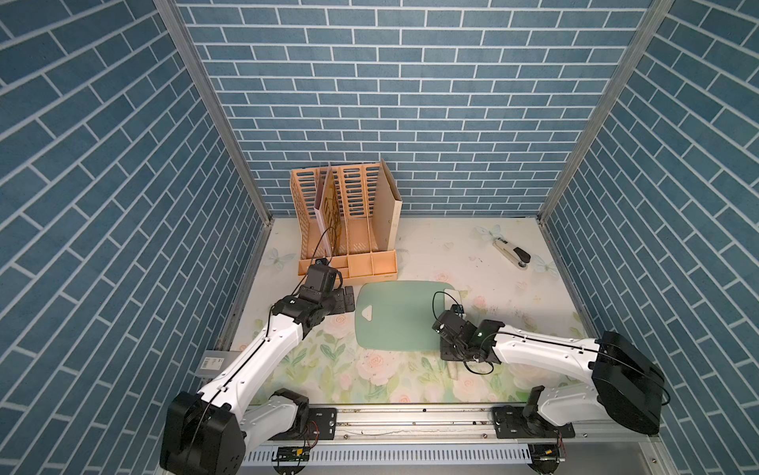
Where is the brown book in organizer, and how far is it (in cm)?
(327, 202), 90.1 cm
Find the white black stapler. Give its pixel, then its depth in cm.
(520, 258), 105.2 cm
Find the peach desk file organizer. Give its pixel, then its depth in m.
(349, 218), 1.206 m
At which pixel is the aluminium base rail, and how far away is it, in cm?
(377, 428), 74.4 cm
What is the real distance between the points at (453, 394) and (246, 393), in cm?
56.4
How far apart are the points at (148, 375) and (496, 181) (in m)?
1.198
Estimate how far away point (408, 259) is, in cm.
110.0
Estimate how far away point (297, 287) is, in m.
0.642
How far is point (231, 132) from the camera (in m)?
0.966
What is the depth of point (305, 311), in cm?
56.9
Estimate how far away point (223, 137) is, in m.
0.957
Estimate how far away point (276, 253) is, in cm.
111.2
